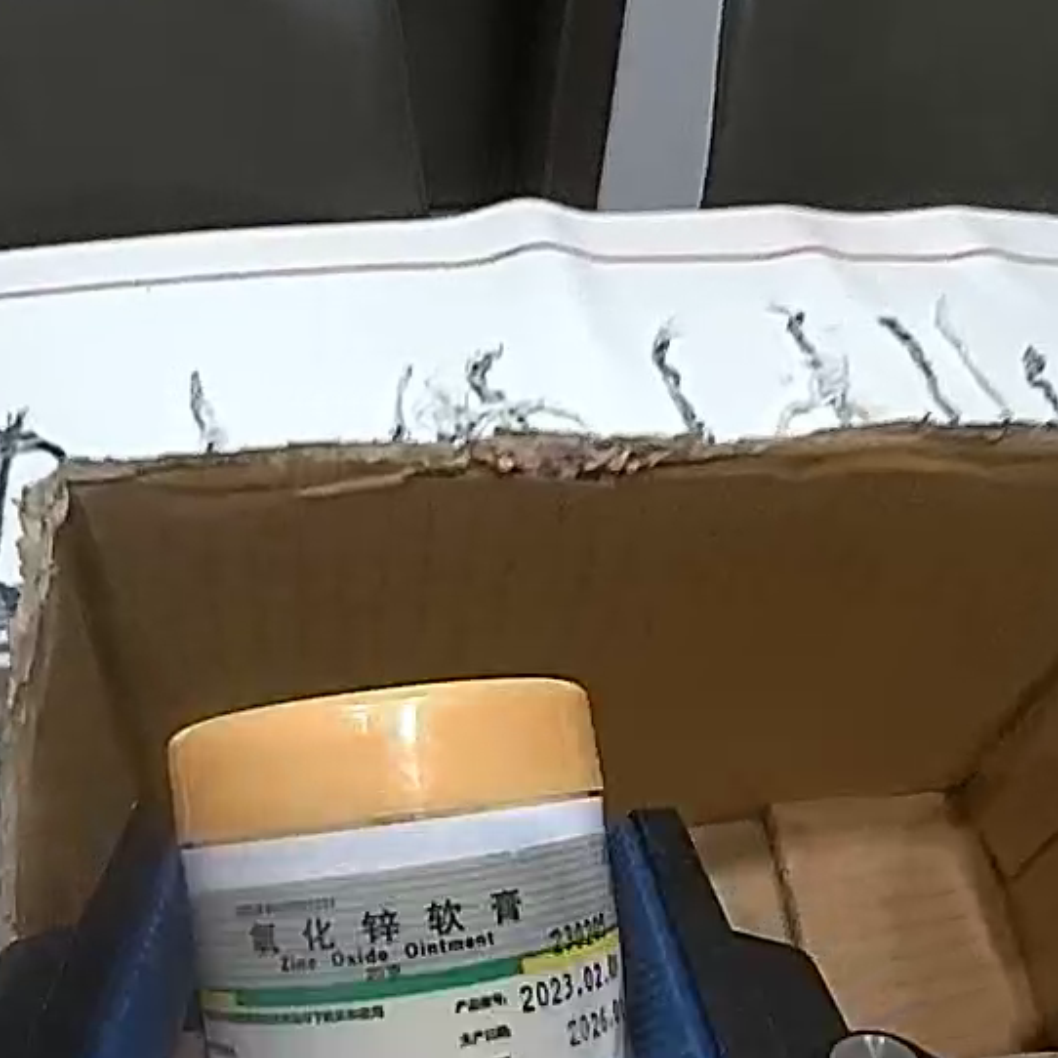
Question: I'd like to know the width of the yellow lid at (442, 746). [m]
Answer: around 0.011 meters

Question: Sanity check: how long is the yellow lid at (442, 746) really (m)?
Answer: around 0.037 meters

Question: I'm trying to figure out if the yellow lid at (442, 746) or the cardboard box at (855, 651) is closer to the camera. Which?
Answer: the yellow lid

